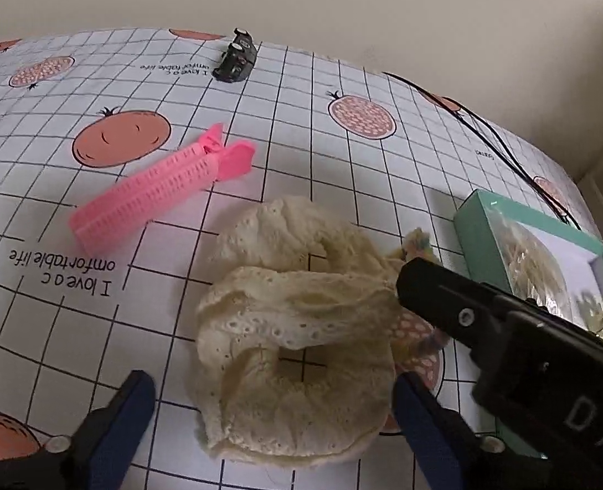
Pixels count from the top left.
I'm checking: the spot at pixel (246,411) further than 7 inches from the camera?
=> no
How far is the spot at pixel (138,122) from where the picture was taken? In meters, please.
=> About 0.214 meters from the camera.
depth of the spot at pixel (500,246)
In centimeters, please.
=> Around 19.9 centimeters.
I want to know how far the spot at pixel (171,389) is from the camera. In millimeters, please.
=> Approximately 123 millimeters.
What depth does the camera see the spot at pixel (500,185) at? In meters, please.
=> I'd estimate 0.295 meters.
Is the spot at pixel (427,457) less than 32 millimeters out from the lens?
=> no
